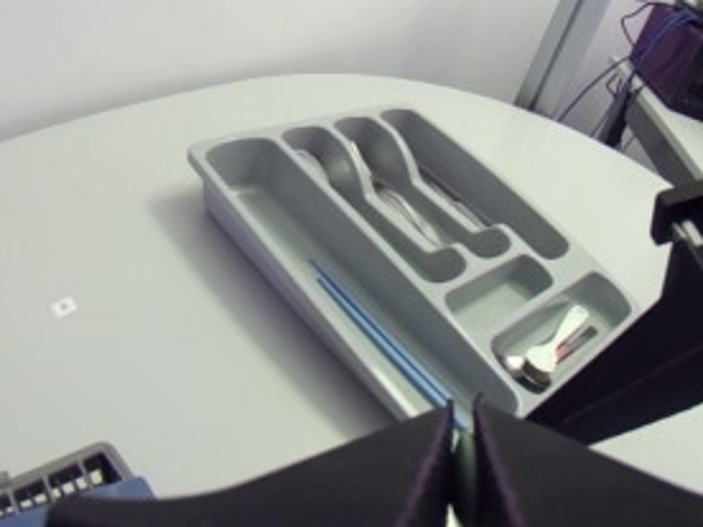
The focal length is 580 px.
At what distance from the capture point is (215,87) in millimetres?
707

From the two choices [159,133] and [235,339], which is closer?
[235,339]

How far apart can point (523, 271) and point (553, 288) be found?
3.9 centimetres

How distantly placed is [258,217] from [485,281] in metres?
0.21

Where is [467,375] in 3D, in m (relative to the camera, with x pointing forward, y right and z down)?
(0.420, 0.085, 0.084)

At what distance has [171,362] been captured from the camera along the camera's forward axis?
39.8 cm

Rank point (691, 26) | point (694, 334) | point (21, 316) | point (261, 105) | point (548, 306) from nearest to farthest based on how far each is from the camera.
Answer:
1. point (694, 334)
2. point (21, 316)
3. point (548, 306)
4. point (261, 105)
5. point (691, 26)

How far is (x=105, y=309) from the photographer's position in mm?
418

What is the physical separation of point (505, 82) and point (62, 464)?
1247 millimetres

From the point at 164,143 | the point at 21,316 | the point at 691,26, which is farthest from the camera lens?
the point at 691,26

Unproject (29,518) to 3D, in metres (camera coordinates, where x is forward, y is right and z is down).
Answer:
(0.104, -0.074, 0.054)

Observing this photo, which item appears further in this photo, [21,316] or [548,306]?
[548,306]

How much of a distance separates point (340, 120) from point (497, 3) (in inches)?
25.13

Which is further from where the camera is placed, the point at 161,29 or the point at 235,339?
the point at 161,29

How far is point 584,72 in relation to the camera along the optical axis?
4.282 ft

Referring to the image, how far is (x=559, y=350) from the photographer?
47.8 cm

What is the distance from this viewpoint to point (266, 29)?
731 mm

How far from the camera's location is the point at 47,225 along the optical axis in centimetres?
46.7

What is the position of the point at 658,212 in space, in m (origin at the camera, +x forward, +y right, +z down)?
(0.162, 0.095, -0.016)

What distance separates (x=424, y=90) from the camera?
83.6 centimetres

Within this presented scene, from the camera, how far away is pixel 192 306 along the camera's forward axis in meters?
0.44

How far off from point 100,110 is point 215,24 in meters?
0.18

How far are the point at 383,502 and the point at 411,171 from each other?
0.55m
